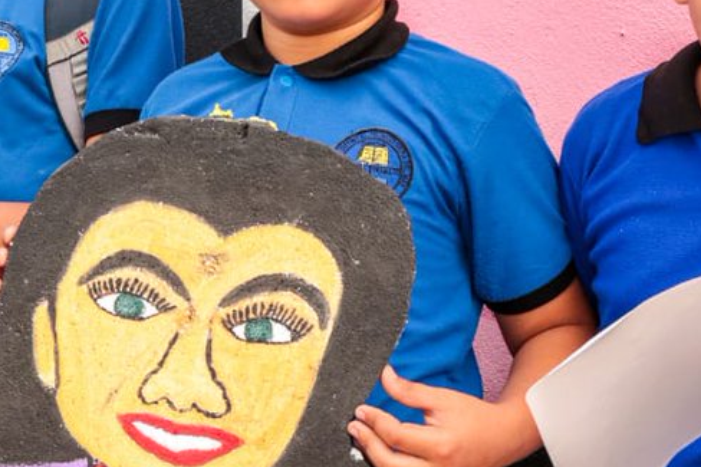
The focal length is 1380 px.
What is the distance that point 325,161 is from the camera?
125 centimetres

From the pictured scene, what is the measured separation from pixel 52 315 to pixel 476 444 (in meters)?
0.41

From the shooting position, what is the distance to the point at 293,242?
4.13 ft

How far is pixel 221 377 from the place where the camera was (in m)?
1.25

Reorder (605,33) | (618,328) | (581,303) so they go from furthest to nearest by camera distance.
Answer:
(605,33)
(581,303)
(618,328)

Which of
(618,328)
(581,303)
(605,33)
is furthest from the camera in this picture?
(605,33)

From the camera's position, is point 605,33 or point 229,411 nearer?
point 229,411

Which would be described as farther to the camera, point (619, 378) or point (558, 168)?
point (558, 168)

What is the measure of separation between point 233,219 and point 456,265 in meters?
0.25

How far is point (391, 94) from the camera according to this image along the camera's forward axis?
1391 millimetres

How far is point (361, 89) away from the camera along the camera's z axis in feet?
4.59

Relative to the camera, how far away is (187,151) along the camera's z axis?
4.19 feet

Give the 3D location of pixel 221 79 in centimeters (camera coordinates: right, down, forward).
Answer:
(-14, -17, 148)

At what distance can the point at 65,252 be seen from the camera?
129 cm

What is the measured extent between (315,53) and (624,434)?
1.59 feet

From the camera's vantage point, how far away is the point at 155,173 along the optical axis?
4.21 feet

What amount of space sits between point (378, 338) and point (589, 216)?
34 centimetres

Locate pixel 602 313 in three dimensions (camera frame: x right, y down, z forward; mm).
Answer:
(254, 80, 1460)

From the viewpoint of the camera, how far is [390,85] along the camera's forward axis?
1398 millimetres

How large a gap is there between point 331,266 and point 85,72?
1.86 ft

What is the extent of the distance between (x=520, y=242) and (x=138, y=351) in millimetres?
395

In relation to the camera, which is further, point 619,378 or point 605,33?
point 605,33

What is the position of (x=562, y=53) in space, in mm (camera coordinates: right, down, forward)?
(293, -251, 1957)
